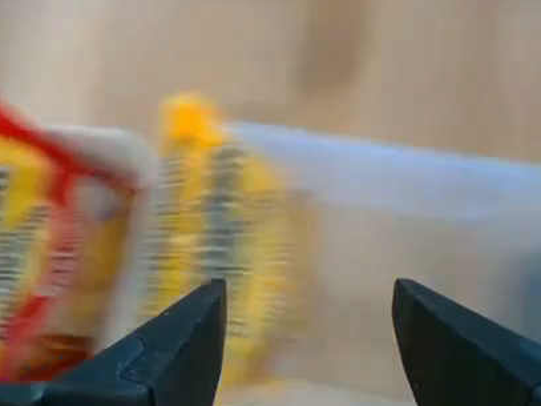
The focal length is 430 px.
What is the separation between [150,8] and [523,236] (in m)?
0.299

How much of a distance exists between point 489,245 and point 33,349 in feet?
0.886

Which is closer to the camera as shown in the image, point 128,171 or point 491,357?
point 491,357

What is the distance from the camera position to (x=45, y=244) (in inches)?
8.44

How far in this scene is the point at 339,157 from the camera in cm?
28.6

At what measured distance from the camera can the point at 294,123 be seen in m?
0.292

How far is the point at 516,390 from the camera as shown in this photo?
60 mm

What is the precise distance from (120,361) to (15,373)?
0.185m

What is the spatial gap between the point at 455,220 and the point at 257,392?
165mm

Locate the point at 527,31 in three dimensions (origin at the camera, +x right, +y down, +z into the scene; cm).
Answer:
(17.2, -11.5, 29.2)

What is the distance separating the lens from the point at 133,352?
66 millimetres

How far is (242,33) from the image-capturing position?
0.307m

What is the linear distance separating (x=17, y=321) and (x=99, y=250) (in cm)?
5.5

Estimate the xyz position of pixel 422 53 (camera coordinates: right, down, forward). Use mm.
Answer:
(102, -100, 294)

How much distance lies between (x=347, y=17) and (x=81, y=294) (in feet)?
0.817

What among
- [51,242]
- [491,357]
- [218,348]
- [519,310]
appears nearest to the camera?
[491,357]

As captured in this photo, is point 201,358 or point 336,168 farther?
point 336,168

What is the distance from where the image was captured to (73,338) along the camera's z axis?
0.239m

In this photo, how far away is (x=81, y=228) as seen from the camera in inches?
9.09

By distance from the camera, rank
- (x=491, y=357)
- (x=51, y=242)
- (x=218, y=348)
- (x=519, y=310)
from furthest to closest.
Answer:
(x=519, y=310), (x=51, y=242), (x=218, y=348), (x=491, y=357)

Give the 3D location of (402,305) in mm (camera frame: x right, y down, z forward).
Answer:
(30, 24, 99)

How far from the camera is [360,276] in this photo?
0.272m
